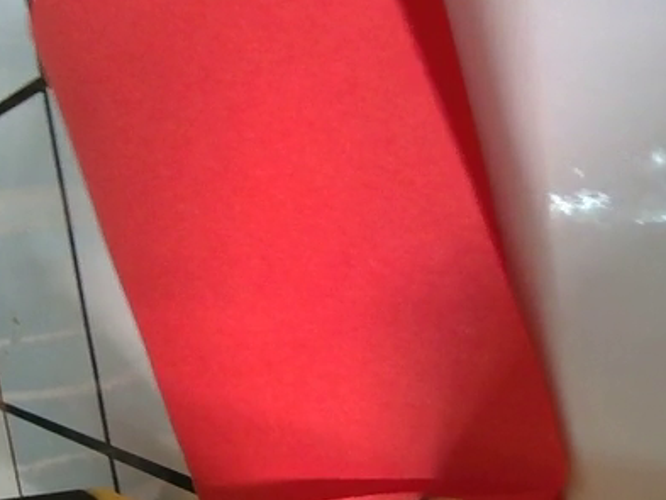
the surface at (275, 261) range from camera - 4.3 inches
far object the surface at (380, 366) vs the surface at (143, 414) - the surface at (143, 414)
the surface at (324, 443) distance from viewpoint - 4.2 inches
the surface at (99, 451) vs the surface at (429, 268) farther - the surface at (99, 451)
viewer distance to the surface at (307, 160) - 3.8 inches
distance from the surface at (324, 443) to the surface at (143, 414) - 3.1 inches
